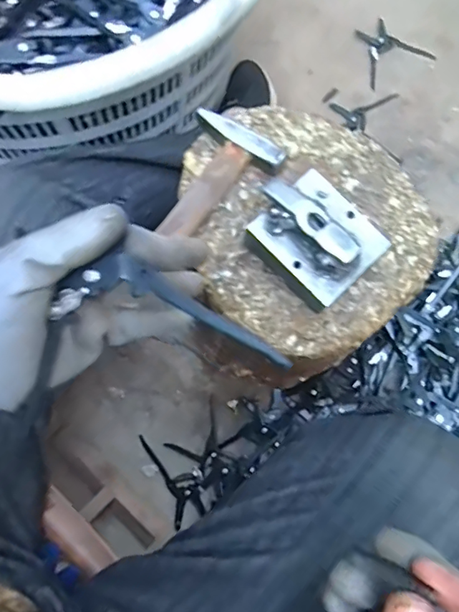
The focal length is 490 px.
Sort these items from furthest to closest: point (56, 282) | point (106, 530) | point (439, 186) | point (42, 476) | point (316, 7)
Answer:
point (316, 7)
point (439, 186)
point (106, 530)
point (42, 476)
point (56, 282)

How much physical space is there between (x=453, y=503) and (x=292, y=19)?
0.915m

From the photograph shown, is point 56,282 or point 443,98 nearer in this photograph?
point 56,282

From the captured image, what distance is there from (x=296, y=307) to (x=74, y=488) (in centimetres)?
43.2

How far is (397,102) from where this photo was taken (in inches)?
34.61

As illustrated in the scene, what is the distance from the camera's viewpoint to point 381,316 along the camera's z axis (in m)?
0.429

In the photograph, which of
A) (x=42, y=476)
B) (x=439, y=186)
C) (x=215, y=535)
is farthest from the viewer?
(x=439, y=186)

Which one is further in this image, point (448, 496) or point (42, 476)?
point (42, 476)

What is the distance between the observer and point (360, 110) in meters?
0.870

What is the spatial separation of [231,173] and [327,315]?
15.1 cm

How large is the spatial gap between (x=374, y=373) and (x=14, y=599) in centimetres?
51.1

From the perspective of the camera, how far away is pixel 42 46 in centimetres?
47.0

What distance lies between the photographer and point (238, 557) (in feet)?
1.075

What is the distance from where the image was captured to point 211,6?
468 millimetres

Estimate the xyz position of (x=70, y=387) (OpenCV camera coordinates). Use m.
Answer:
(-0.245, 0.127, 0.751)

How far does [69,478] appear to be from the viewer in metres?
0.660

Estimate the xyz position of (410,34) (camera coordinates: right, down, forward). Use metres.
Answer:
(0.347, -0.520, 0.930)

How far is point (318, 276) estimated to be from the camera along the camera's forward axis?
39.2cm

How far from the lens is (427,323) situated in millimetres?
672

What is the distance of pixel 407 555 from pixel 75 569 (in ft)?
1.175

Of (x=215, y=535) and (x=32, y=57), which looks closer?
(x=215, y=535)

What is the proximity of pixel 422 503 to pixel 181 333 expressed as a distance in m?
0.467

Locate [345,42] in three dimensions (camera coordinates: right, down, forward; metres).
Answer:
(0.218, -0.497, 0.918)
